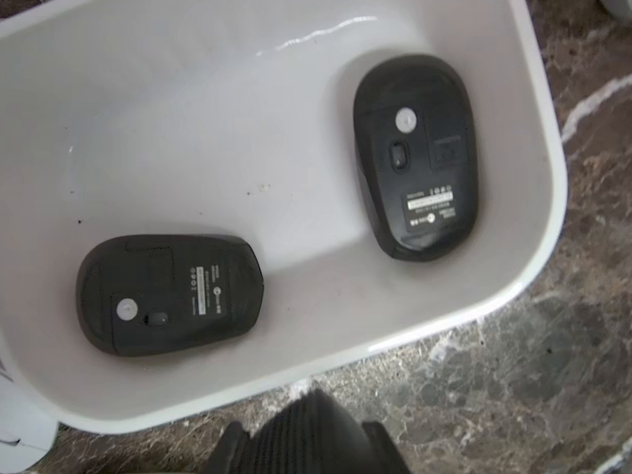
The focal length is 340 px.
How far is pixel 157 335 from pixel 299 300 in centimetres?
7.7

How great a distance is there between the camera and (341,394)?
0.683ft

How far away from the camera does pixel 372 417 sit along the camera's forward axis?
208 millimetres

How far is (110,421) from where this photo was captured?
14.3 cm

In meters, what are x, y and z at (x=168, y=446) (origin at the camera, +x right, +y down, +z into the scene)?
(-0.093, 0.123, 0.212)

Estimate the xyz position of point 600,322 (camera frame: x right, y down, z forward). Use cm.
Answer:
(16.7, 4.7, 20.7)

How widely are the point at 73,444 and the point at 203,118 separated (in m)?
0.206

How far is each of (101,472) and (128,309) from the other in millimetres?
122

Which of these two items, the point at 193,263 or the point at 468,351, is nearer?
the point at 193,263

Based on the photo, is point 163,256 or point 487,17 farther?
point 163,256

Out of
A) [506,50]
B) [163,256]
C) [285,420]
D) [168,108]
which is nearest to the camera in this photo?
[285,420]

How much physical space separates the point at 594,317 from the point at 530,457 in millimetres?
88

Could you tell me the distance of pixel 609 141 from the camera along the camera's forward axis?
0.201 m

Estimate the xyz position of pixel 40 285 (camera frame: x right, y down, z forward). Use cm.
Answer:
(-13.6, 2.3, 16.5)

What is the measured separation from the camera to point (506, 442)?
210 mm

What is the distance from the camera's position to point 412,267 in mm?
190

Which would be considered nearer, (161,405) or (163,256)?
(161,405)

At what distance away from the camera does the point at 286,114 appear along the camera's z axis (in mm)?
197

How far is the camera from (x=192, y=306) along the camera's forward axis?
0.174 meters

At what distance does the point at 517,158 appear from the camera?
15.2cm

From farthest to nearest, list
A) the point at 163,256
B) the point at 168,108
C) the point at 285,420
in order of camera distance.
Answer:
the point at 168,108 → the point at 163,256 → the point at 285,420

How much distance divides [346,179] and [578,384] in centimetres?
18.0

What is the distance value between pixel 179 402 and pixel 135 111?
150mm
